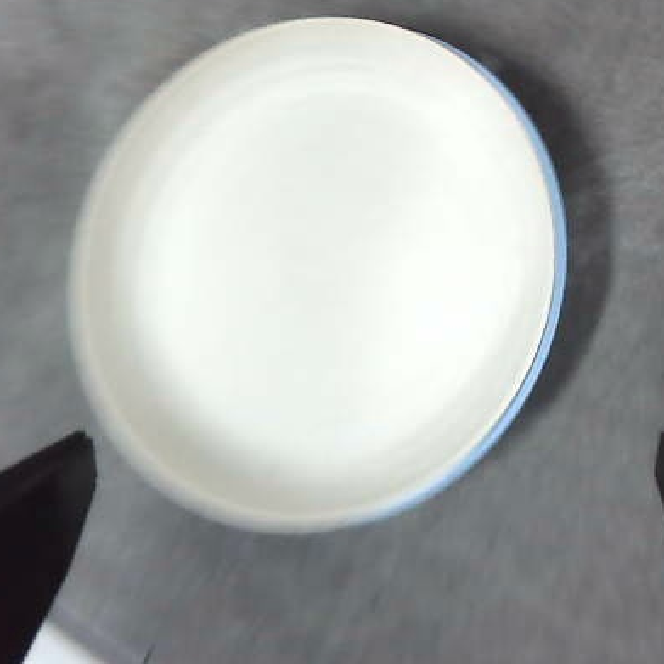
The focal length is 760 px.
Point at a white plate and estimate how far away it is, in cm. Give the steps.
Pixel: (318, 264)
Endpoints: (317, 19), (317, 528)
Apparent size = 528 − 19 = 509 px
Physical size ≈ 20.0 cm
Depth = focal length × physical size / apparent size = 760 × 20.0 / 509 = 29.9 cm
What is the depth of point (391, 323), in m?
0.300
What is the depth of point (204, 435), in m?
0.318
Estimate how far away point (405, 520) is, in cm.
29.5
